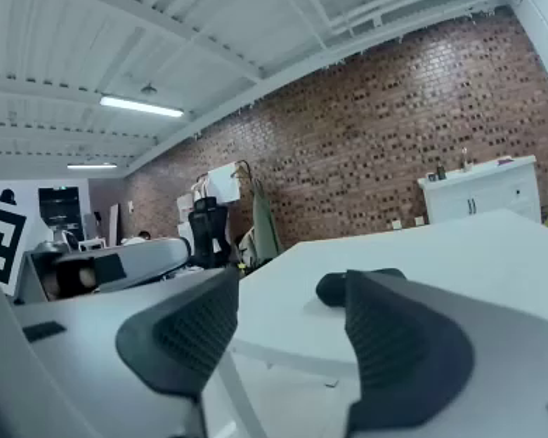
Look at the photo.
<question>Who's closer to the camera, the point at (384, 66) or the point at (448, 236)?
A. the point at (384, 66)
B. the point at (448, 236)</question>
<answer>B</answer>
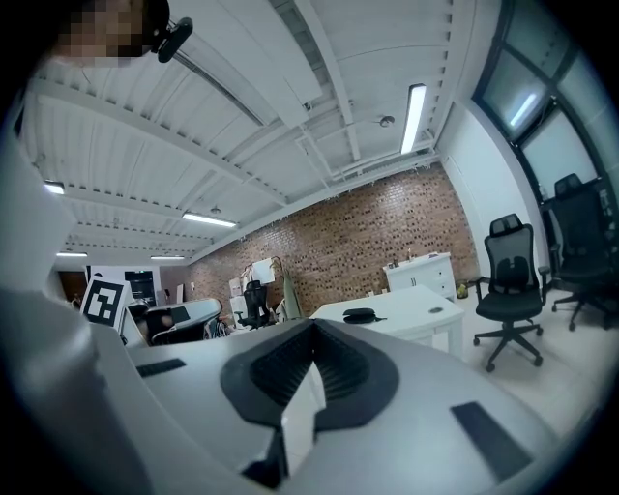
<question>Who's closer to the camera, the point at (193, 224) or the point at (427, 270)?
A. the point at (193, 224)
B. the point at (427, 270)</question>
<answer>B</answer>
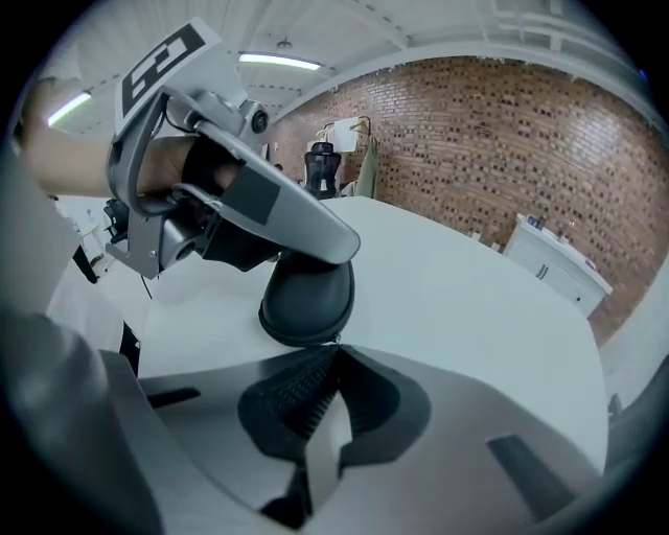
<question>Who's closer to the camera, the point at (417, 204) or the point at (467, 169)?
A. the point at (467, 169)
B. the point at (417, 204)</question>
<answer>A</answer>
